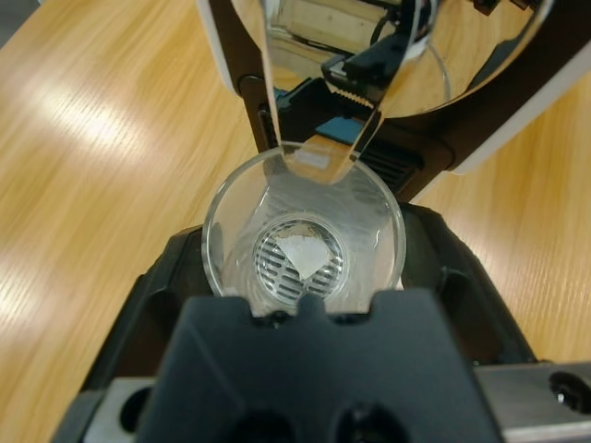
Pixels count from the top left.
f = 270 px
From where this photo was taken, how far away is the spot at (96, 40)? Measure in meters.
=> The distance between the lens and the spot at (96, 40) is 0.259 meters.
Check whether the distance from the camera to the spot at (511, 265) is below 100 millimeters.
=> No.
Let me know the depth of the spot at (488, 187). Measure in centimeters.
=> The range from the camera to the spot at (488, 187) is 22.8 centimeters.
